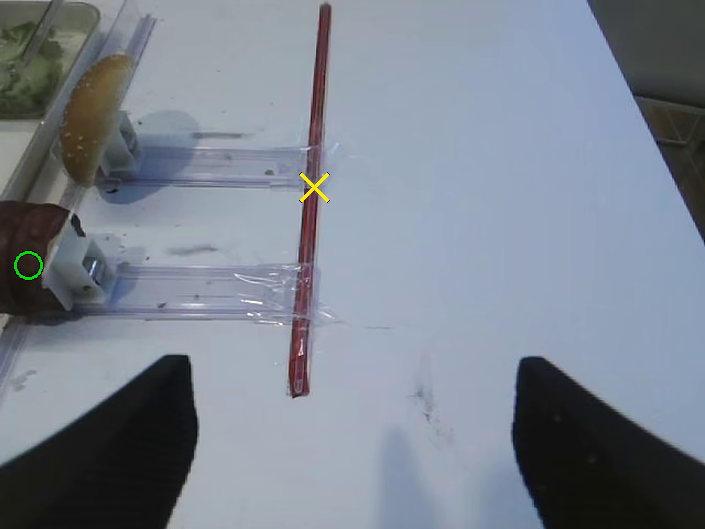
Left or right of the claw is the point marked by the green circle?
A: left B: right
A
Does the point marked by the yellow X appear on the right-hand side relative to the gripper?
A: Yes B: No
B
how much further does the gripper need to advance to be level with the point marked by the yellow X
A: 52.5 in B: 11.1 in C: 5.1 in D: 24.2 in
B
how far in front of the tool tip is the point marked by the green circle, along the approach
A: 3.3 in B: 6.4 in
B
